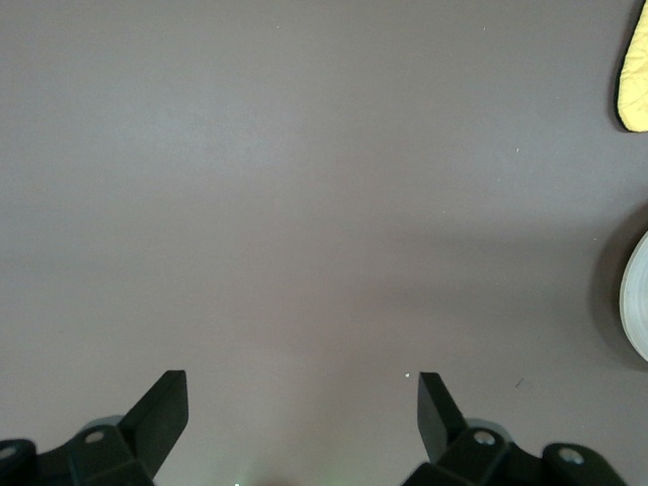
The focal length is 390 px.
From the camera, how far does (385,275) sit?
0.62 meters

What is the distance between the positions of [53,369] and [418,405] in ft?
2.38

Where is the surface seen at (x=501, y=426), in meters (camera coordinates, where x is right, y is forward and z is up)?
(0.298, 0.664, -0.306)

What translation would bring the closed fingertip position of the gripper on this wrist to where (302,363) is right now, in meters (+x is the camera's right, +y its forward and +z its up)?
(-0.031, 0.485, -0.131)

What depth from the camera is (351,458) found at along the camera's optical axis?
2.228ft

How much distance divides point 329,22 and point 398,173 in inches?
9.30

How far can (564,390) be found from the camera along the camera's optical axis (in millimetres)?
650

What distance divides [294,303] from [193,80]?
0.37 m

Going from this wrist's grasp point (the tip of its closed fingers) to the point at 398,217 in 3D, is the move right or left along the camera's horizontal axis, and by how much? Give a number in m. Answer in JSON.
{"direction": "right", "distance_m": 0.120}

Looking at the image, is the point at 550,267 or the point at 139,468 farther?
the point at 550,267

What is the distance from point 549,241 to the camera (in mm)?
606

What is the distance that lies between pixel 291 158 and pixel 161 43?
24.9 centimetres

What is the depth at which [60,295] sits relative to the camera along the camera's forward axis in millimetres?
635

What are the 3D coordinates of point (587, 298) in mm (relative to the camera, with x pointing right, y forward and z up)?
(416, 622, -81)

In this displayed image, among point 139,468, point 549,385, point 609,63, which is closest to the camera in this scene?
point 139,468

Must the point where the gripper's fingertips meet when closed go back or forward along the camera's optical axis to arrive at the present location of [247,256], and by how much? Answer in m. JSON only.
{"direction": "forward", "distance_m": 0.455}

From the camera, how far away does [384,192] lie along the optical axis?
0.60 m

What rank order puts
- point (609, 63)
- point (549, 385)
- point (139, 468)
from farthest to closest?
point (549, 385), point (609, 63), point (139, 468)

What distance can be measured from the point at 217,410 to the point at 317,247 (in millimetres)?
332

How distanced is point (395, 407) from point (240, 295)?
0.32 m

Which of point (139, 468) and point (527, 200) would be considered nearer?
point (139, 468)

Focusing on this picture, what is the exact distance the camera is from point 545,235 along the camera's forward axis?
0.60 metres

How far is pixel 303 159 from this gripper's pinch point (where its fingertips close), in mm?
469

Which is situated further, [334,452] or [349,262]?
[334,452]

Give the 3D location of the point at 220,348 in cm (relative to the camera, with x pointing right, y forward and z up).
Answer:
(-17.7, 64.8, -16.8)

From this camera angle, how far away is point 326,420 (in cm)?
66.7

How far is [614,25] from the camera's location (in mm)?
551
